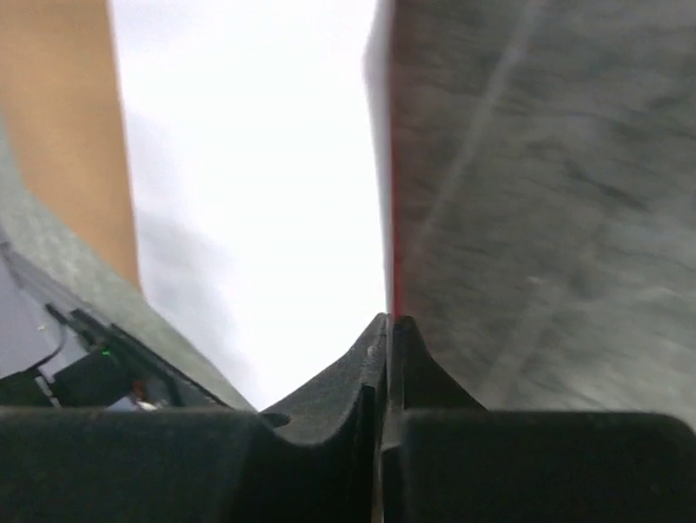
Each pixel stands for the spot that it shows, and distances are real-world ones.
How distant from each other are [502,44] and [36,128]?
429mm

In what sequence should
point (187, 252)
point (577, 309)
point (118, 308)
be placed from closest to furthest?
1. point (577, 309)
2. point (187, 252)
3. point (118, 308)

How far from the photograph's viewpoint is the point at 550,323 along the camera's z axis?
19.5 cm

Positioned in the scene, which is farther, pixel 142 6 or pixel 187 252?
pixel 187 252

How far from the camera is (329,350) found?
316 mm

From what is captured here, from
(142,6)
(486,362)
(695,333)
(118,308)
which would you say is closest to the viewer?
(695,333)

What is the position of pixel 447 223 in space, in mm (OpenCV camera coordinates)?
(41, -16, 208)

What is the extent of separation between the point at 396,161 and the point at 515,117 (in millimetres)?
58

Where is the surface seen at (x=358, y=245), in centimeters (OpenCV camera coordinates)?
(0.6, -0.8, 25.1)

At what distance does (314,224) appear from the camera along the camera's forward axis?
0.876ft

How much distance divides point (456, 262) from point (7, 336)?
2.679 feet

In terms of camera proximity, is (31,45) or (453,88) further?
(31,45)

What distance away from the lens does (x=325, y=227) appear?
26.2 centimetres

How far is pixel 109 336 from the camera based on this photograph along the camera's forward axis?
600mm

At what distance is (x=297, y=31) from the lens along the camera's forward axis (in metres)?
0.21

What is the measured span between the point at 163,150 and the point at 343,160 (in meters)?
0.15

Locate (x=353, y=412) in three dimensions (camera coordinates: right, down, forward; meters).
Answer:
(0.001, 0.022, 0.077)

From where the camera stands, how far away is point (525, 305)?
20.0cm

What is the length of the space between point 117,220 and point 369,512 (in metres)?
0.41

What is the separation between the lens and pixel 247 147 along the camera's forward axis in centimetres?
27.3

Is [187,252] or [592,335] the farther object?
[187,252]

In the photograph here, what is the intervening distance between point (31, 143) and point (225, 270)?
256mm

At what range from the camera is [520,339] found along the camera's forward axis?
0.688 feet
